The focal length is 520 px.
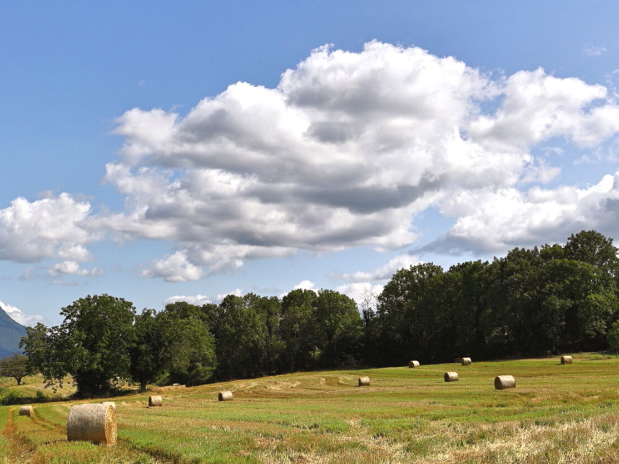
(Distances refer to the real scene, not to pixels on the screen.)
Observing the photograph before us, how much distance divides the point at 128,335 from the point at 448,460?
198 feet

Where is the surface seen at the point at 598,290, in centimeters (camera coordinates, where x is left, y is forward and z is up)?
(-4250, 7641, -866)

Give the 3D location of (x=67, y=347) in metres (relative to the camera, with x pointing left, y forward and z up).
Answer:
(28.93, 62.08, -13.80)

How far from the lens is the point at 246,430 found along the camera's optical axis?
62.4ft

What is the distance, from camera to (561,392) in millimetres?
27899

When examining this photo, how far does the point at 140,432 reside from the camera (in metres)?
20.1

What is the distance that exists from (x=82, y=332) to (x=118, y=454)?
2049 inches

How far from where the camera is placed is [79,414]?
64.9 ft

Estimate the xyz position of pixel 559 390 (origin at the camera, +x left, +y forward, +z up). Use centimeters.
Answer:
(-1423, 2957, -901)

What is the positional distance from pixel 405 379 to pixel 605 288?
1780 inches

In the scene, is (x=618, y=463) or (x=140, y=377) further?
(x=140, y=377)

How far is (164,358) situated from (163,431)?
54442 mm

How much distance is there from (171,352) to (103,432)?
177 ft

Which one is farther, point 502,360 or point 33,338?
point 502,360

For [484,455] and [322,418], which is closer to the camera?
[484,455]

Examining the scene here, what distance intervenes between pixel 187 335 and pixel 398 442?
219ft

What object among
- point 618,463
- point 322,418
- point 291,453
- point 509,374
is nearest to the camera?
point 618,463

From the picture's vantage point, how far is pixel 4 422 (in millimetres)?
35074

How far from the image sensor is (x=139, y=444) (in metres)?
17.3

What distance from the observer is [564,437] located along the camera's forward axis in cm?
1413

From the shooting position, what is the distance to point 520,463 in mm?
11966

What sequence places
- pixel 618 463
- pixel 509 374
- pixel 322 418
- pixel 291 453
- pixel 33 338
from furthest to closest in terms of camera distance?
pixel 33 338
pixel 509 374
pixel 322 418
pixel 291 453
pixel 618 463

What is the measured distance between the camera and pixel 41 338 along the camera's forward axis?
62893 mm
